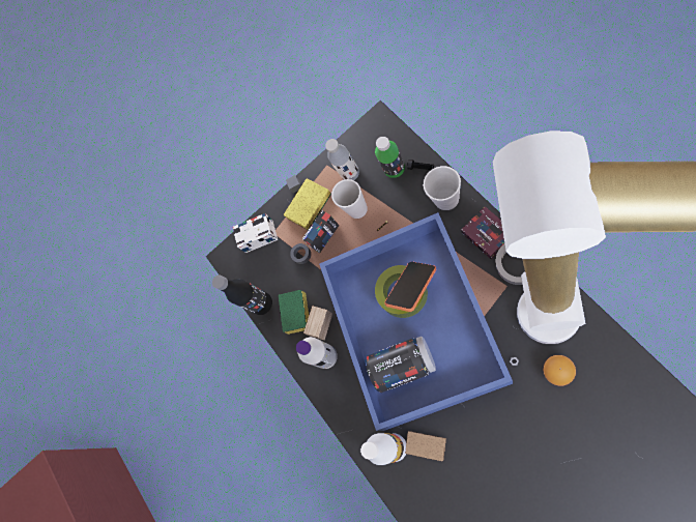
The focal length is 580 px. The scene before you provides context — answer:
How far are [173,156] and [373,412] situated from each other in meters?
1.78

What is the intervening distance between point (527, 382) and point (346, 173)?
25.39 inches

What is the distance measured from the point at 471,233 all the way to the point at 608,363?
0.39 metres

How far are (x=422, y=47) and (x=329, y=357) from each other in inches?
62.06

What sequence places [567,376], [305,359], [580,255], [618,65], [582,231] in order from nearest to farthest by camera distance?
1. [582,231]
2. [567,376]
3. [305,359]
4. [580,255]
5. [618,65]

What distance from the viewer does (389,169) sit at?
141.0cm

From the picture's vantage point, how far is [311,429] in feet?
6.83

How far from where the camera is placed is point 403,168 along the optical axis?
1.44m

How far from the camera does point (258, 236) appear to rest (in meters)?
1.46

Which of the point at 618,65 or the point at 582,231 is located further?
the point at 618,65

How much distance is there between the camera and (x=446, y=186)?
1401mm

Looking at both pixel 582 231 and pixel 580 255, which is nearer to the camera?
pixel 582 231

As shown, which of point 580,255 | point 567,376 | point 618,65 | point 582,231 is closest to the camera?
point 582,231

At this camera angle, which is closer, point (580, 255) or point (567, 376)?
point (567, 376)

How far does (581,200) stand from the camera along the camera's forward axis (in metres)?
0.58

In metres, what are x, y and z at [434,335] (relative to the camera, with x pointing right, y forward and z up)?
(0.196, 1.319, -0.168)

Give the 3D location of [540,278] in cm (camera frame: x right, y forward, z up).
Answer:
(27.3, 83.0, -2.4)

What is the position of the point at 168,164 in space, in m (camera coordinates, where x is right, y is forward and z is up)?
(-0.813, 2.588, 0.438)

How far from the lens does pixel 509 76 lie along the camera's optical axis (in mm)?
2250

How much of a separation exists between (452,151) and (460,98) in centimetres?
22.6

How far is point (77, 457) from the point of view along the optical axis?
2.03 m

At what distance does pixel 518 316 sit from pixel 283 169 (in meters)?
1.42

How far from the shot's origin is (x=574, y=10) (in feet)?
7.38
